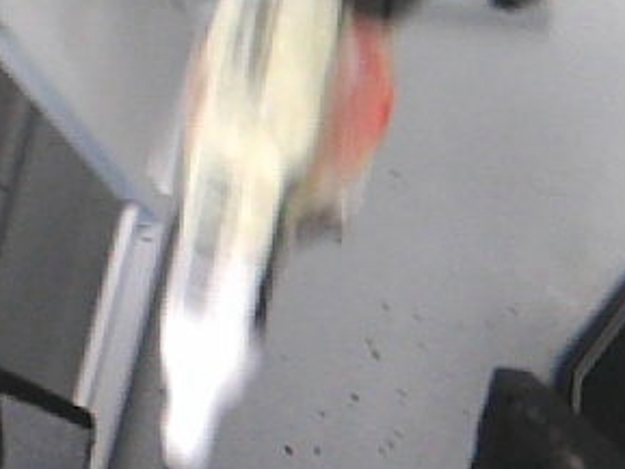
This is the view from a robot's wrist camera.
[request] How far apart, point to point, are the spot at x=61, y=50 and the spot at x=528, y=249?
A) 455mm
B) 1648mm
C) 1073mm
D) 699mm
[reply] D)
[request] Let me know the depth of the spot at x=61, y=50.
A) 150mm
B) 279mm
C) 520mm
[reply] C)
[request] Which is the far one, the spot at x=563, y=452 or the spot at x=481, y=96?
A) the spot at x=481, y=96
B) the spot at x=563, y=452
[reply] A)
